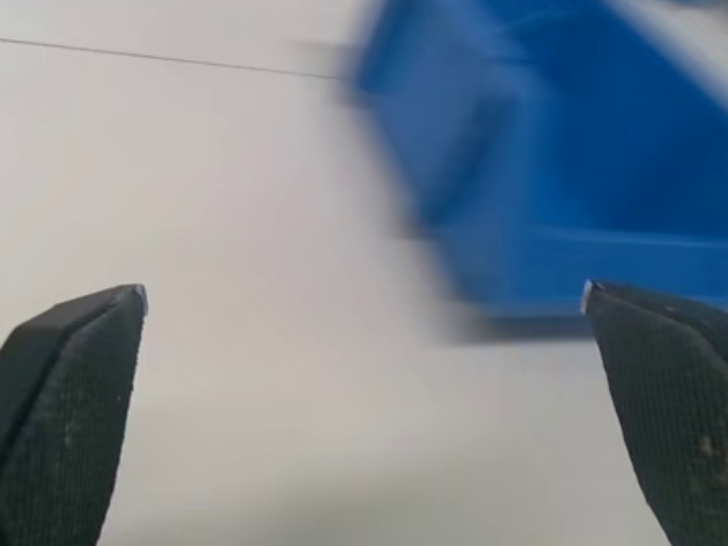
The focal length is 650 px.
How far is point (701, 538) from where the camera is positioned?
2.97 inches

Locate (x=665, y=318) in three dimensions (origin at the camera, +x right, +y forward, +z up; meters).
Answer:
(0.037, 0.083, -0.006)

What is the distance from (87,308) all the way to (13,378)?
0.018m

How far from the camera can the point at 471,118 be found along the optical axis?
0.715ft

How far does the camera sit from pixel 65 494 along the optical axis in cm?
6.9

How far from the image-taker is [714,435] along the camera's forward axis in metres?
0.073

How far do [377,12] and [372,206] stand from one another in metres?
0.097

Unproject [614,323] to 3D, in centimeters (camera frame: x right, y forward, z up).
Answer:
(3.6, 9.5, -0.7)

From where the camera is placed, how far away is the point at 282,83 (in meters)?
0.287

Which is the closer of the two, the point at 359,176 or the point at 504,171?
the point at 504,171

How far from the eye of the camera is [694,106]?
276mm

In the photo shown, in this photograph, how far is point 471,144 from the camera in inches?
8.44

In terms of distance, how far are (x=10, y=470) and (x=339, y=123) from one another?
241mm

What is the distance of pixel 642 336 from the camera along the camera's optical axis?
87 mm

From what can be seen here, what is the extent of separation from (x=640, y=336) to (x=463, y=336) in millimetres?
130

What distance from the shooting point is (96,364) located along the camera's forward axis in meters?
0.078

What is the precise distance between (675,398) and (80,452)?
0.070 meters

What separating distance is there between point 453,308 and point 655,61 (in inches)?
6.37

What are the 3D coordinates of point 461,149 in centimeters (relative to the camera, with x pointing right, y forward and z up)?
(3.3, 21.9, 4.2)
